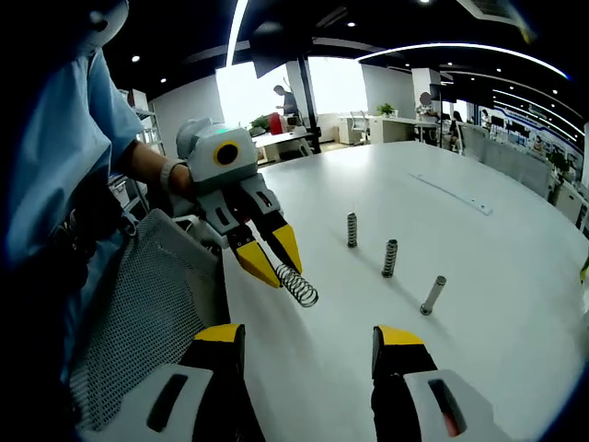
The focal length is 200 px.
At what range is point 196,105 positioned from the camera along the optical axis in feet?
10.373

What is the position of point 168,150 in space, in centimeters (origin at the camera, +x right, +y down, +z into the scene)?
(-310.4, -193.5, 342.6)

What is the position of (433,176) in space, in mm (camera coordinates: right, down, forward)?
(428, -191, 521)

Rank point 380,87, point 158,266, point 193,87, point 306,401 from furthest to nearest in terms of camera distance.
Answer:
point 380,87, point 193,87, point 158,266, point 306,401

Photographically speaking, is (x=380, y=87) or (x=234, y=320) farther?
(x=380, y=87)

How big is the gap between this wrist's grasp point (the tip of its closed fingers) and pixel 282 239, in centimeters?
8.3

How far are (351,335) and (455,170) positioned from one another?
0.733 m

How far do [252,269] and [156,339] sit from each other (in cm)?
14.6

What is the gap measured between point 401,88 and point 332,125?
2.312 meters

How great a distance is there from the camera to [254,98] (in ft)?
11.221

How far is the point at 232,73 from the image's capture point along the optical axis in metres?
2.985

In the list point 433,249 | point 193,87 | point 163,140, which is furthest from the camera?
point 163,140

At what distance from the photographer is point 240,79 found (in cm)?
311.4

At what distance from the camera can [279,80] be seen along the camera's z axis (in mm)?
3279

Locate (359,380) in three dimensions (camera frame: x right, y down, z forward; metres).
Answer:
(0.056, 0.146, 0.149)

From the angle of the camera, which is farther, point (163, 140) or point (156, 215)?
point (163, 140)

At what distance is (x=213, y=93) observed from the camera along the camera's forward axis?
313.1 centimetres

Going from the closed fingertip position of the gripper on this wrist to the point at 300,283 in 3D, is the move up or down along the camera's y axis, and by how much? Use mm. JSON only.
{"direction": "up", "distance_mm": 21}

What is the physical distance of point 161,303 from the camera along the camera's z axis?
187 mm

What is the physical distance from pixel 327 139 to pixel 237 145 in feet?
15.380

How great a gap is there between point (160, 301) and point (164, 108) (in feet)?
16.461

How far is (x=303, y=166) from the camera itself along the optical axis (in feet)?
2.399

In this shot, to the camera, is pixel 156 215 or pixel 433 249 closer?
pixel 156 215

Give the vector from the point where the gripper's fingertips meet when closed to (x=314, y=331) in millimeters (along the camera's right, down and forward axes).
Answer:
(9, 51, 80)

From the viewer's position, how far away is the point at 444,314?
18.2 centimetres

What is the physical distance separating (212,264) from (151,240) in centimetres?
12.6

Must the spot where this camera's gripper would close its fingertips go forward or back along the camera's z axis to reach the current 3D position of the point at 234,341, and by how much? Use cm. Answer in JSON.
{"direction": "back", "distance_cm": 4.5}
